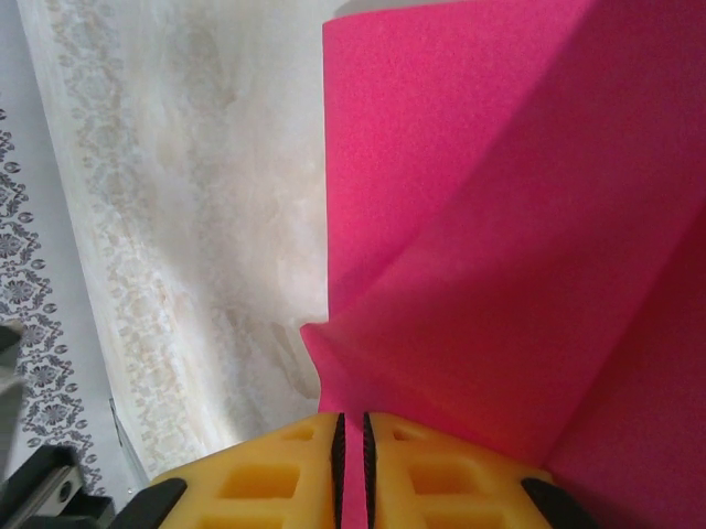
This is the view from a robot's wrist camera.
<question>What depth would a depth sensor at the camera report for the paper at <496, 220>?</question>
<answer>2.5 inches</answer>
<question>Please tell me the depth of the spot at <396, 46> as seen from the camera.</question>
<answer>2.7 inches</answer>
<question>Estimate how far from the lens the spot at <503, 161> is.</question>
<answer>2.4 inches</answer>
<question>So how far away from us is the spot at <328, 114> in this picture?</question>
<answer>3.4 inches</answer>
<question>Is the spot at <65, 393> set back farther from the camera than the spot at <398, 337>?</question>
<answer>yes</answer>
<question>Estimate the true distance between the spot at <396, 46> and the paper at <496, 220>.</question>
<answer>1.3 inches</answer>
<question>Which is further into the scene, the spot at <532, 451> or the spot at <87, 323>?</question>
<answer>the spot at <87, 323></answer>
